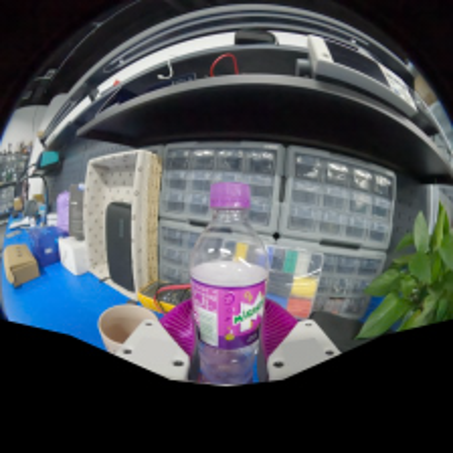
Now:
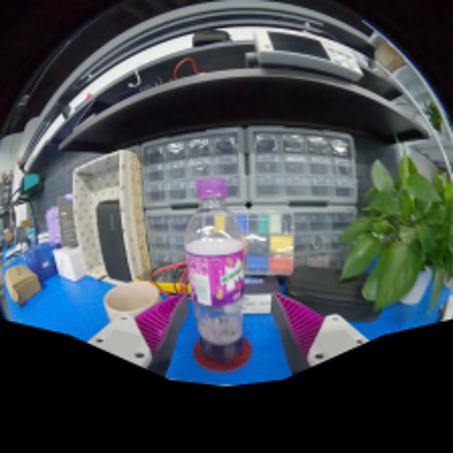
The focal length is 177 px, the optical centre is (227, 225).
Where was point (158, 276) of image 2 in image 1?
[164, 294]
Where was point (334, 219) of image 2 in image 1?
[362, 264]
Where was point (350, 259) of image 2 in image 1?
[371, 319]
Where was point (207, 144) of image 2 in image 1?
[240, 158]
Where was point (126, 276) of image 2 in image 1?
[129, 285]
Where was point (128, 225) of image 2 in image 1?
[138, 235]
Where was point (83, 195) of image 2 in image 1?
[97, 188]
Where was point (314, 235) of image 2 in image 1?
[339, 279]
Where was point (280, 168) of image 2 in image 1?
[318, 200]
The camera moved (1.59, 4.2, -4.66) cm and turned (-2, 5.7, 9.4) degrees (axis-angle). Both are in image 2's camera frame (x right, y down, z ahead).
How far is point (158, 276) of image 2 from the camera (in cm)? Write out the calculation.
Same point in image 1: (164, 294)
Lens distortion: too large to triangulate
Depth by eye ≈ 39.6 cm
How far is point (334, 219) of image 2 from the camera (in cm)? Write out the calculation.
Same point in image 1: (362, 264)
Lens distortion: too large to triangulate
Depth by eye ≈ 37.2 cm
